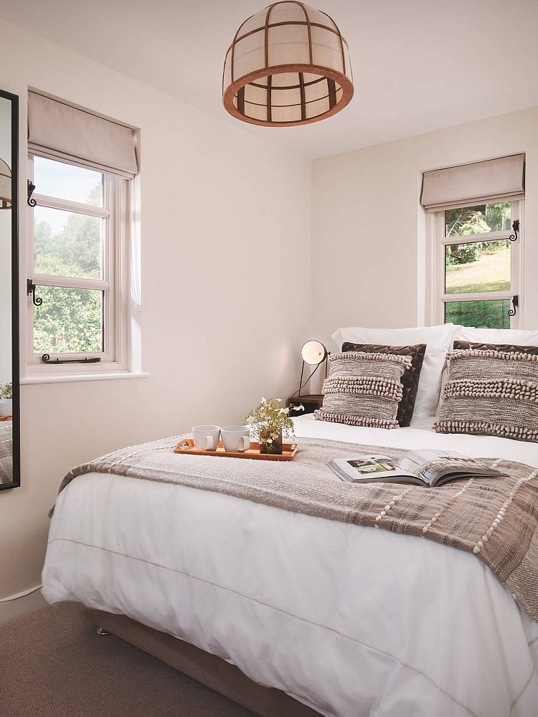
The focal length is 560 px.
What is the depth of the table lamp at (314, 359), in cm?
379.3
